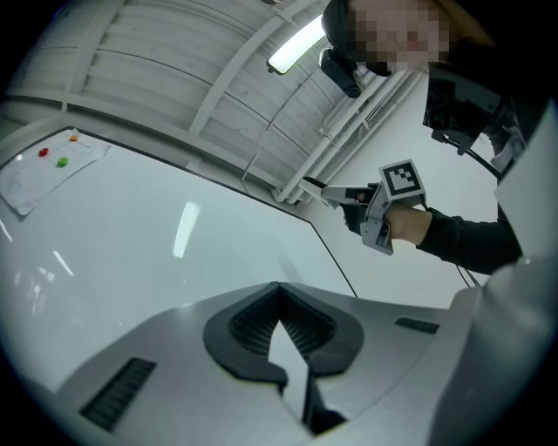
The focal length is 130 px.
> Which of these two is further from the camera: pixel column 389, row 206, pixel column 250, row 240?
pixel column 250, row 240
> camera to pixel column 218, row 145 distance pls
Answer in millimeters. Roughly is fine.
1284 millimetres
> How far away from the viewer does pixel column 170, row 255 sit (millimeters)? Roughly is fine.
180 millimetres
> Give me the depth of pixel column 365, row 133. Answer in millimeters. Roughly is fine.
1390 millimetres
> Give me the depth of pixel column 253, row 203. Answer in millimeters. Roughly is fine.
504 millimetres
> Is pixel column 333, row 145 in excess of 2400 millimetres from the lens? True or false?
false
